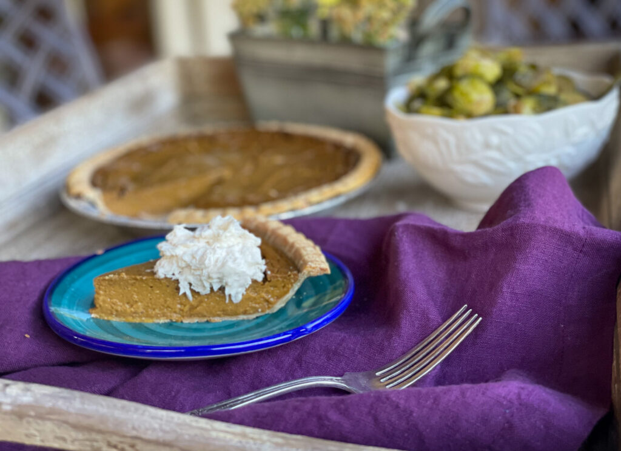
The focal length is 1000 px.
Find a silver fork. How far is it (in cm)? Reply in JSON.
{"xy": [378, 377], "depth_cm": 50.7}
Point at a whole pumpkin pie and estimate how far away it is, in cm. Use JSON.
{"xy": [225, 173], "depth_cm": 79.2}
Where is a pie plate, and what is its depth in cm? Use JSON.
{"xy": [187, 335], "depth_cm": 53.1}
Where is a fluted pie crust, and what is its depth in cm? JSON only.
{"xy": [242, 212], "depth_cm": 68.9}
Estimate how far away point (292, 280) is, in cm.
55.5
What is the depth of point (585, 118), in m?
0.677
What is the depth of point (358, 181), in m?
0.734
